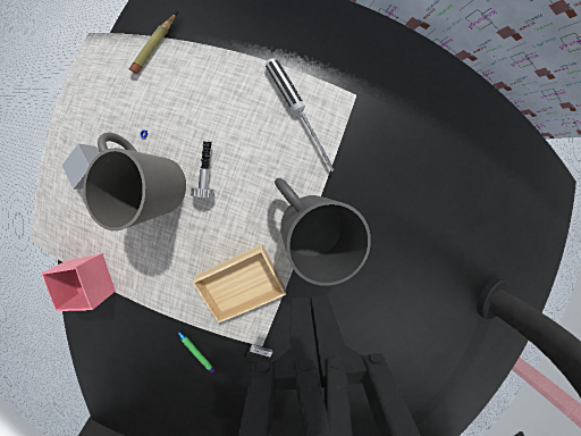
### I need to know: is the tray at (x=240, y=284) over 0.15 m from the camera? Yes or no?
yes

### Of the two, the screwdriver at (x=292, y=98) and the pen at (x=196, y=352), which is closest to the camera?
the screwdriver

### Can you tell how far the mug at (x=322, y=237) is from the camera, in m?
0.312 m

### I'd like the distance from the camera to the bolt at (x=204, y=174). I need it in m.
0.270 m

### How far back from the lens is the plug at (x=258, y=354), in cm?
32.2 cm

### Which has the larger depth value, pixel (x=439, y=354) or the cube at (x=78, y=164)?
pixel (x=439, y=354)

